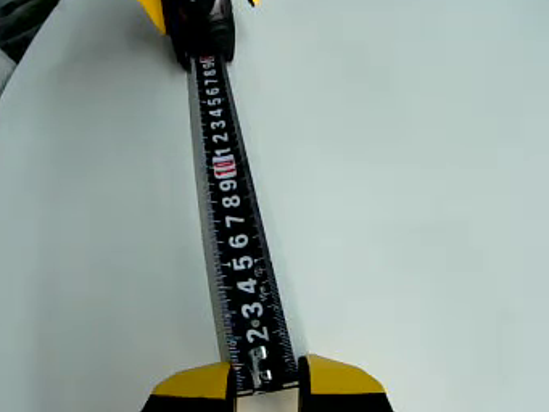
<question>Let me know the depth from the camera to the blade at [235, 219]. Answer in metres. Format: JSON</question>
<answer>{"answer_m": 0.147}</answer>
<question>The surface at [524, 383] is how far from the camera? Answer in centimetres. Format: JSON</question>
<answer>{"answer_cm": 11.2}</answer>
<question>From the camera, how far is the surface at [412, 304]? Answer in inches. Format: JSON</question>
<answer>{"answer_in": 5.4}</answer>
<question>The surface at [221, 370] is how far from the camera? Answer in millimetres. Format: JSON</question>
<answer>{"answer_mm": 93}</answer>
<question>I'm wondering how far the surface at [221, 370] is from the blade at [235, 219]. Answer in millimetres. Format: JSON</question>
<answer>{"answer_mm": 70}</answer>
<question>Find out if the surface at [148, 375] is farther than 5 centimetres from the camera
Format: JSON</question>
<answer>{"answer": true}</answer>
